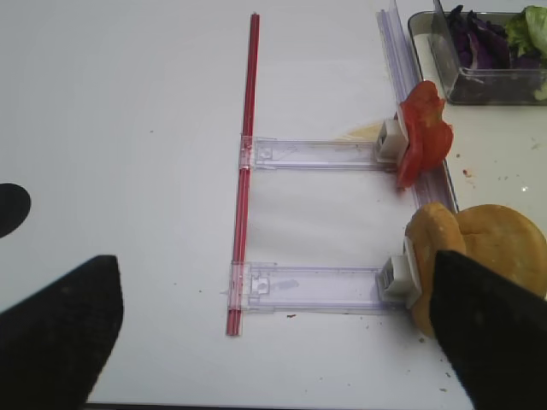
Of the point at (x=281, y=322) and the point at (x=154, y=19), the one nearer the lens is the point at (x=281, y=322).
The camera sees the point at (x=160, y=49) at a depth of 501 millimeters.
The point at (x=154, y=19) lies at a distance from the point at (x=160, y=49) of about 60 millimeters.
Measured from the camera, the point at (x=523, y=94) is 438 millimeters away.
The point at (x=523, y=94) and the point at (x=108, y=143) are 428 millimeters apart.
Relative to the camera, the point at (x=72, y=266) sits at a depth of 350 millimeters.
